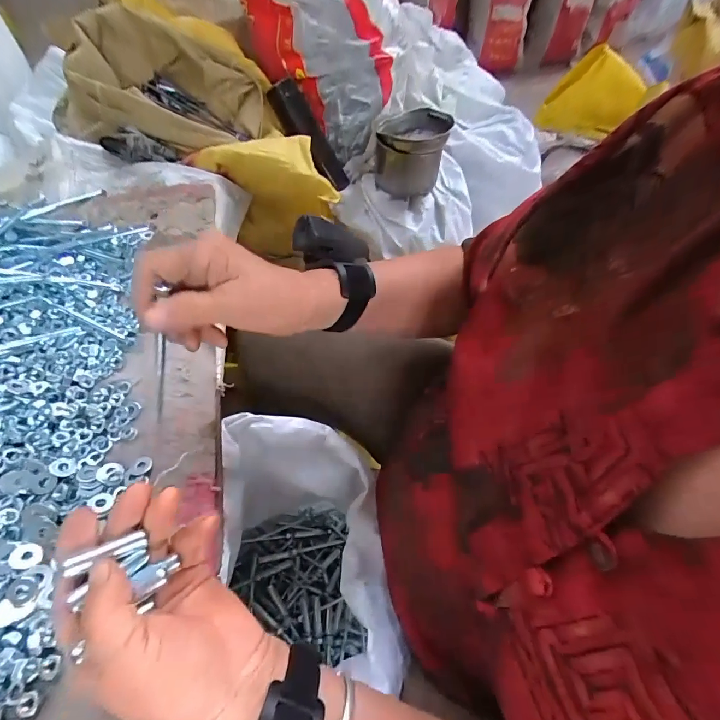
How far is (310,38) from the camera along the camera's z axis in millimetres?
744

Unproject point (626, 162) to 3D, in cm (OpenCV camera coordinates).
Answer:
(14.8, -11.0, 22.4)

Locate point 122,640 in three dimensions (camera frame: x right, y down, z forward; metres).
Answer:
(-0.123, 0.146, 0.209)

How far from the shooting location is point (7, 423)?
0.35m

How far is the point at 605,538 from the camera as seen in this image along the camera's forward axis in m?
0.18

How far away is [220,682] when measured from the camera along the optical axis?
218 millimetres

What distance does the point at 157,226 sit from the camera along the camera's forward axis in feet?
1.73

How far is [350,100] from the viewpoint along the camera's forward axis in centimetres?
83.6

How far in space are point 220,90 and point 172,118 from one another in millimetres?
139

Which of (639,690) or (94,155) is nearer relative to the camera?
(639,690)

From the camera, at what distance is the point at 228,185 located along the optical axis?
23.66 inches

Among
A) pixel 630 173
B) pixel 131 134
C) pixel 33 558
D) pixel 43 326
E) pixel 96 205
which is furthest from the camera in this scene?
pixel 131 134

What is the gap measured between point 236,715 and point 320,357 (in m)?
0.36

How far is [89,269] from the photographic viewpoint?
0.48 metres

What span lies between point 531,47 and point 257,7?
2.07 metres

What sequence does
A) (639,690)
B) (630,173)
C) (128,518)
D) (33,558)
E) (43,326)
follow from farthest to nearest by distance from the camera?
(43,326) → (33,558) → (128,518) → (630,173) → (639,690)

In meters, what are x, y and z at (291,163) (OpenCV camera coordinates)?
(-0.100, -0.287, 0.588)

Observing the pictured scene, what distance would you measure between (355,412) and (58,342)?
339mm

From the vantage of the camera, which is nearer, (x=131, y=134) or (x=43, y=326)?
(x=43, y=326)

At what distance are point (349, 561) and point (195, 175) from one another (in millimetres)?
553

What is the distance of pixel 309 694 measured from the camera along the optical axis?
233 mm

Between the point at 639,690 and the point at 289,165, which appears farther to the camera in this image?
the point at 289,165

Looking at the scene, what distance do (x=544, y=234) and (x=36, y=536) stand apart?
0.43m
